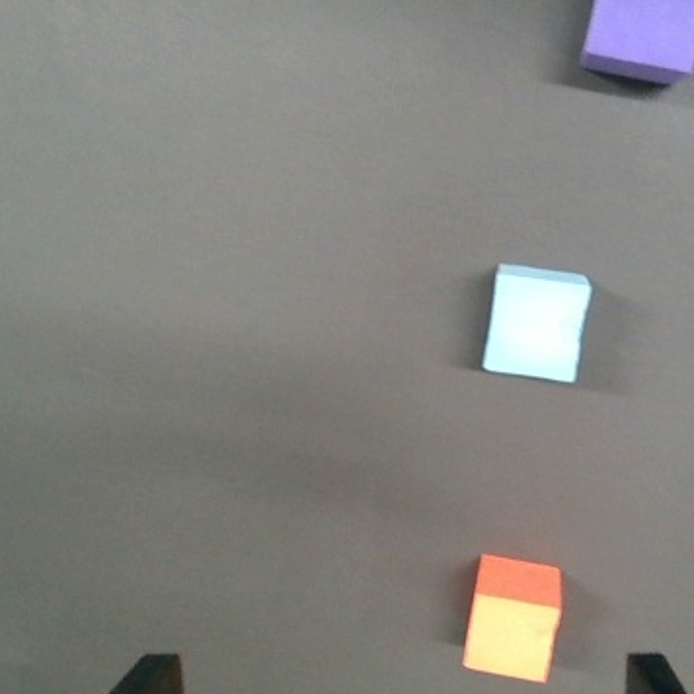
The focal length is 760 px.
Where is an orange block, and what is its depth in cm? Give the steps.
Location: (515, 616)
Opposite edges: (505, 674), (524, 563)
Size in pixels = √((524 - 505)² + (674 - 563)²) = 113 px
True size ≈ 8.2 cm
Depth = focal length × true size / size in pixels = 760 × 8.2 / 113 = 55.2 cm
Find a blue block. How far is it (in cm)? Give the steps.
Location: (540, 305)
Opposite edges: (491, 316), (582, 329)
Size in pixels = √((582 - 491)² + (329 - 316)²) = 92 px
True size ≈ 5.8 cm
Depth = focal length × true size / size in pixels = 760 × 5.8 / 92 = 47.9 cm
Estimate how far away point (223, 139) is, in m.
0.53
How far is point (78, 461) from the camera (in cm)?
61.0
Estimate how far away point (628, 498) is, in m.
0.56
